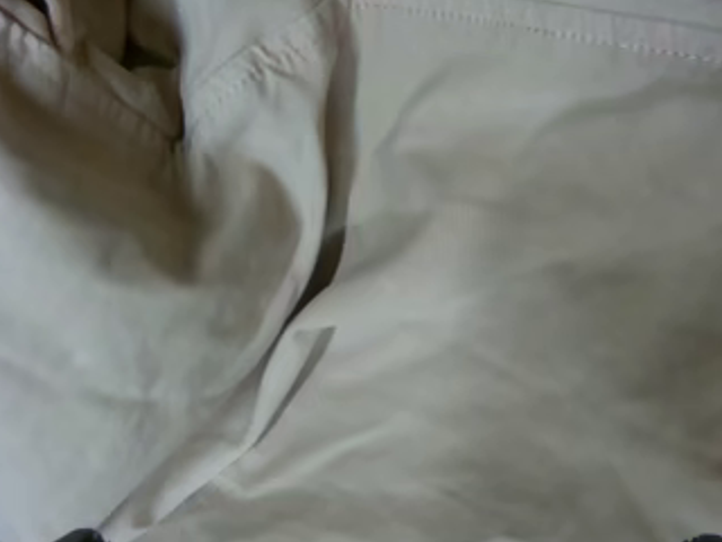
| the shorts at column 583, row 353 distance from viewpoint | 6.7 inches. |
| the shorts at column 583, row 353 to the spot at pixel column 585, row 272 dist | 0.8 inches. |
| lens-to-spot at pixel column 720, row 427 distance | 6.4 inches. |
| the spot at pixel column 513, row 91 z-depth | 6.6 inches. |
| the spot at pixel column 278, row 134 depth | 7.3 inches. |
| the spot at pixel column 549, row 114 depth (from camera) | 6.5 inches. |
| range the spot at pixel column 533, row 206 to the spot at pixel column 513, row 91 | 1.0 inches. |
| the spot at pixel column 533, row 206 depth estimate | 6.7 inches. |
